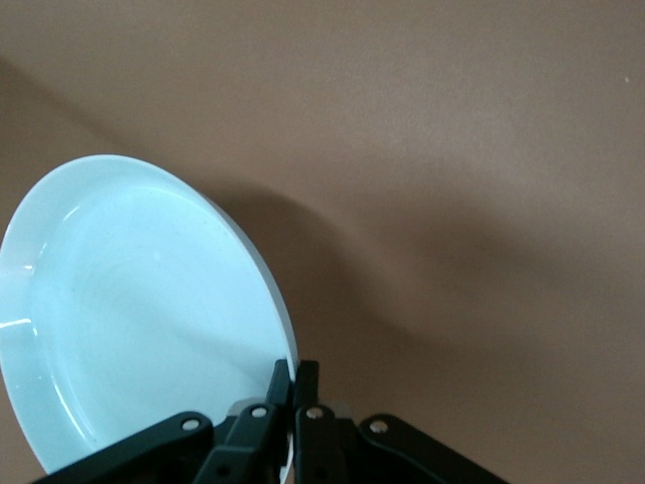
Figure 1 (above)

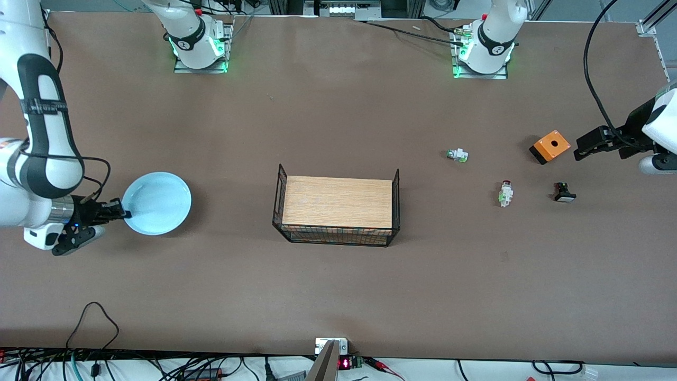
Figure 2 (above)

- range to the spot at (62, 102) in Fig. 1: 29.3 cm
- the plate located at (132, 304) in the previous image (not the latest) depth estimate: 18.9 cm
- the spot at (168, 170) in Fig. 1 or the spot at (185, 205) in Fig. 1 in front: The spot at (185, 205) in Fig. 1
